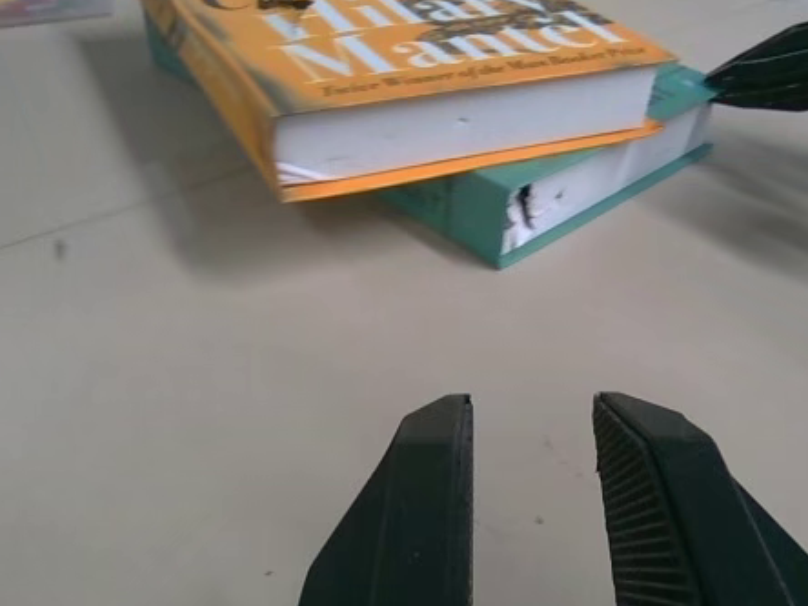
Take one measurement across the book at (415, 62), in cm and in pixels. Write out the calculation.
Physical size ≈ 17.0 cm
Edges: (184, 62), (663, 62)
Apparent size = 663 - 184 = 479 px
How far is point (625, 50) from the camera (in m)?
0.261
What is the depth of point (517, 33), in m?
0.258
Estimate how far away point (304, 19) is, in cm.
24.8
